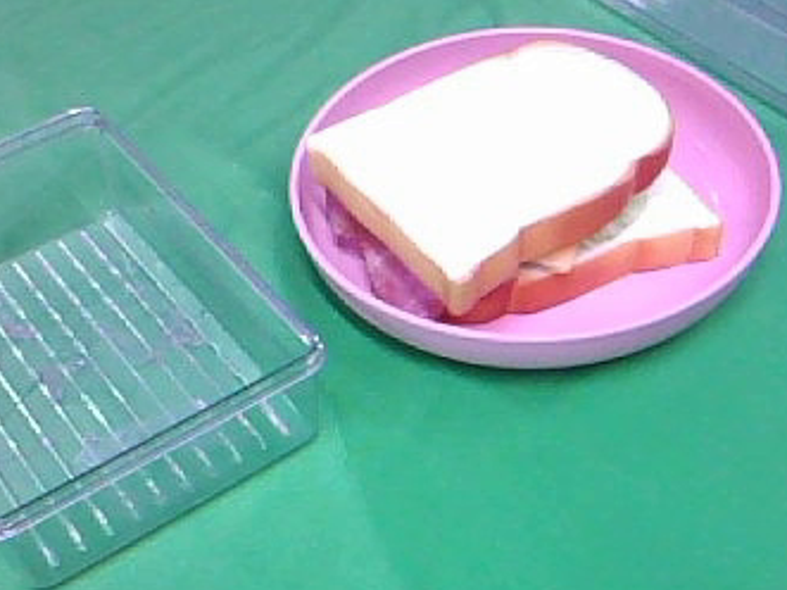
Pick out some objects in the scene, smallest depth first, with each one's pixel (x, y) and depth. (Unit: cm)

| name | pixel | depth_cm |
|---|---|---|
| sandwich | [533, 177] | 48.9 |
| pink plate | [723, 151] | 53.3 |

